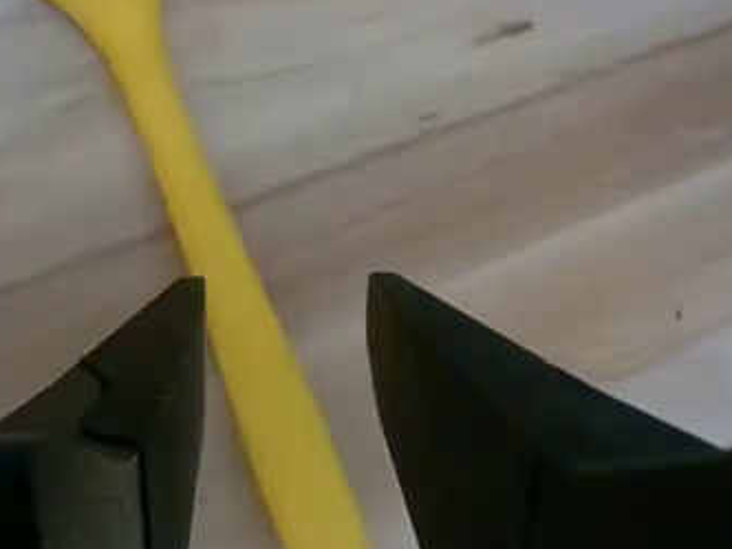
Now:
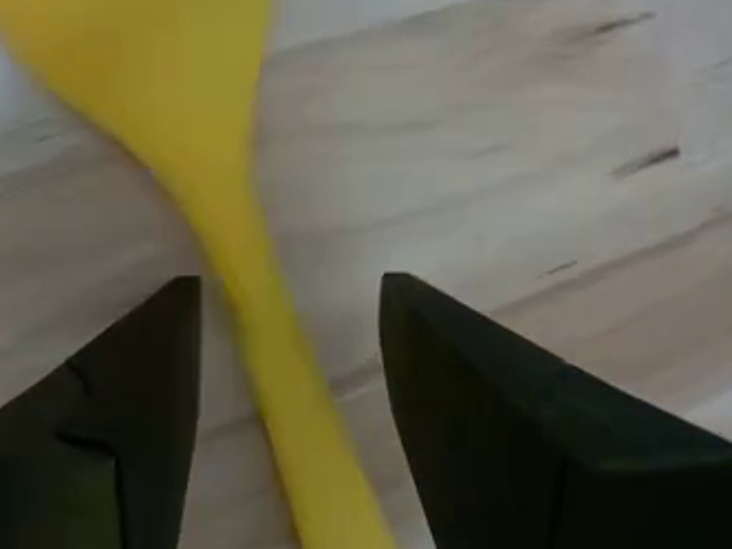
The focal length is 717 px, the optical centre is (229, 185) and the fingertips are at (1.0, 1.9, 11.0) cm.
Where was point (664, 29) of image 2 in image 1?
out of view
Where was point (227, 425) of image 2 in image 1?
[136, 240]
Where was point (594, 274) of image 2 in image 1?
[455, 126]
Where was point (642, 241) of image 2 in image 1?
[498, 99]
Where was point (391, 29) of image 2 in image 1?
out of view
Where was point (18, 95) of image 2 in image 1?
out of view
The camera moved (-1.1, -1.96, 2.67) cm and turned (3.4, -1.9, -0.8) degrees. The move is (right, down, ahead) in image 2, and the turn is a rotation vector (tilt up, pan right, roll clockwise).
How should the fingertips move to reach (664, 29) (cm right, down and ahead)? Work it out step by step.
Match in image 1: out of view, so can't triangulate
Estimated depth: about 13.3 cm
Right of the camera = (x - centre x) * depth / focal length = (664 - 229) * 13.3 / 717 = 8.1 cm
Down from the camera = (y - centre y) * depth / focal length = (29 - 185) * 13.3 / 717 = -2.9 cm
From the fingertips = (right, down, depth) - fingertips = (8.1, -2.9, 13.3) - (1.0, 1.9, 11.0) = (7.1, -4.8, 2.3) cm
Would closing now pinch that exact spot? no
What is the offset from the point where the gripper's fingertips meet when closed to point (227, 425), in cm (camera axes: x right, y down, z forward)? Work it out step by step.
Match in image 1: (136, 240)
Lens distortion: small
With the camera's turn undone = (136, 240) rotated by (-3.4, 1.9, 0.8) degrees = (159, 282)
Parallax in y = 282 - 425 = -143 px
Pixels from centre = 282 - 185 = 97 px
Depth = (focal length * move down - pixels from centre * move ahead) / parallax = (717 * (-1.96) - 97 * 2.67) / (-143) = (-1405.32 - 258.99) / (-143) = -1664.31 / (-143) = 11.6 cm
Right of the camera = (x - centre x) * depth / focal length = (227 - 229) * 11.6 / 717 = 0.0 cm
Down from the camera = (y - centre y) * depth / focal length = (425 - 185) * 11.6 / 717 = 3.9 cm
From the fingertips = (right, down, depth) - fingertips = (0.0, 3.9, 11.6) - (1.0, 1.9, 11.0) = (-1.0, 2.0, 0.6) cm
Would closing now pinch that exact spot? no
